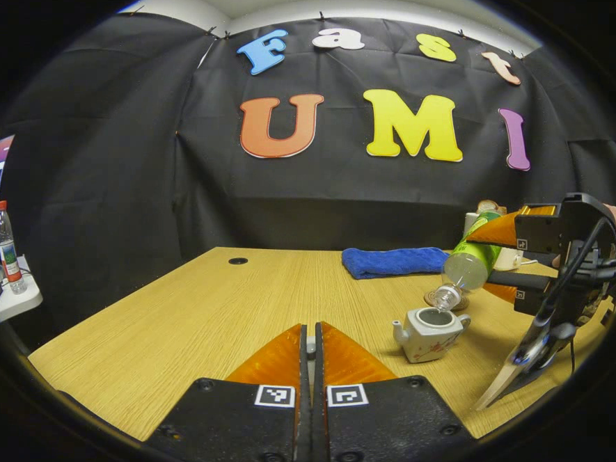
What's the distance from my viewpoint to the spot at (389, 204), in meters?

0.666

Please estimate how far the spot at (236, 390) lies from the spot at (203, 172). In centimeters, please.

80.4

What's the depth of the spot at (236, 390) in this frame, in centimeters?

6.2

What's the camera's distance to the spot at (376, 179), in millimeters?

665

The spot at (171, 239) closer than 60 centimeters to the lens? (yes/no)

no

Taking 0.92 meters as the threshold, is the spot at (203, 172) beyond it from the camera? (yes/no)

no

